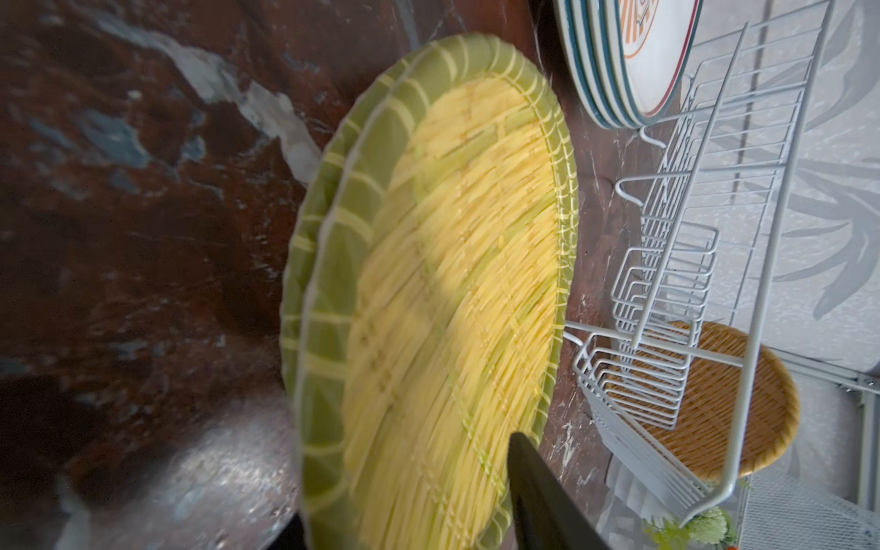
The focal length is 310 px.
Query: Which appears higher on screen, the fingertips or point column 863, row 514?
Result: the fingertips
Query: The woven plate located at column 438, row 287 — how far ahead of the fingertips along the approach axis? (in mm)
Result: 42 millimeters
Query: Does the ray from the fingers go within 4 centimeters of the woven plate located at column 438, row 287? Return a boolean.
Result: true
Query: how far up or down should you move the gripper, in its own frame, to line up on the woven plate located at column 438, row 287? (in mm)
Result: up by 30 millimeters
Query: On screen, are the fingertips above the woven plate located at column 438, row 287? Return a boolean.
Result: false
